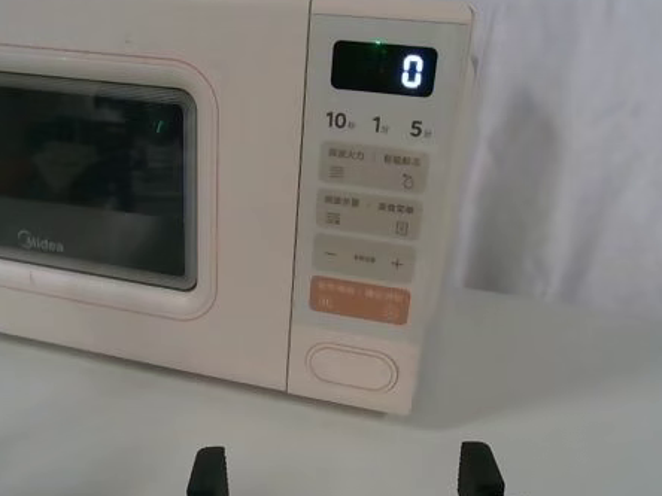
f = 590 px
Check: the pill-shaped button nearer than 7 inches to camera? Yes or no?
No
